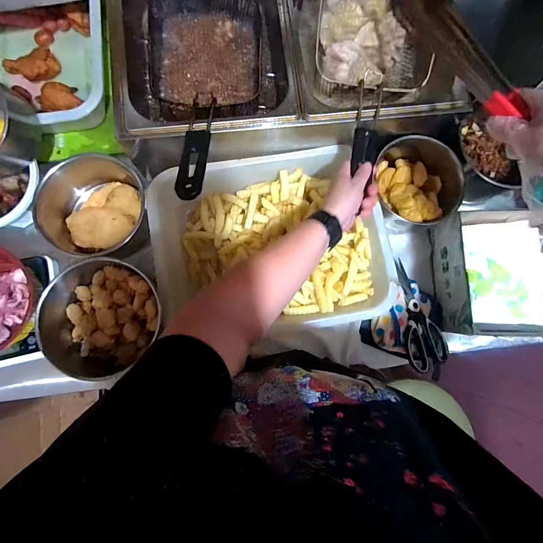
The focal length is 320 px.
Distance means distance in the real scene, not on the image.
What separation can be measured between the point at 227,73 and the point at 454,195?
0.46 m

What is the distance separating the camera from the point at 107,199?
1.899 feet

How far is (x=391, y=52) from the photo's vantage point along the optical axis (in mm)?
561

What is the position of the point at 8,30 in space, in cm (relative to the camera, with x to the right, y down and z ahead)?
(-51.3, -47.0, 61.9)

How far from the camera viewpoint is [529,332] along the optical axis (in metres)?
0.49

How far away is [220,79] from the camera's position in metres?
0.56

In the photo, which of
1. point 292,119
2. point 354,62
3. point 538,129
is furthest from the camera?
point 354,62

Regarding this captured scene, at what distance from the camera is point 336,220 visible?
425mm

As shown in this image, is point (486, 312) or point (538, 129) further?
point (486, 312)

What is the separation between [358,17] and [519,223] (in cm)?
46.6

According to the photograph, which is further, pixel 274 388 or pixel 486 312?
pixel 486 312

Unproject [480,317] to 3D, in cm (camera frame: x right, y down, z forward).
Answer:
(37.7, 8.4, 57.1)

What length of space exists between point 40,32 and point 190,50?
1.039 feet

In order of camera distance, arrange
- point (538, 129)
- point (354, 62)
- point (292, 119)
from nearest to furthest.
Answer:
point (538, 129)
point (292, 119)
point (354, 62)

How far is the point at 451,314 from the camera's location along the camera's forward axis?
552 millimetres

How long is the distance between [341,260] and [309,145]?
0.25 metres

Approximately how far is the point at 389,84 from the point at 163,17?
426 millimetres

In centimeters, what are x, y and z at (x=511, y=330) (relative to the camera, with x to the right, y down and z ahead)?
(37.9, 9.2, 50.0)

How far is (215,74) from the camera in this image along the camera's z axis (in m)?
0.56

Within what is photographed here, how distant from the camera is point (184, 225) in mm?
564

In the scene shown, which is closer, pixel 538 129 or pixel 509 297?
pixel 538 129

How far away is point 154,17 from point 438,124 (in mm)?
531

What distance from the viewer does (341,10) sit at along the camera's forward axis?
53.8cm
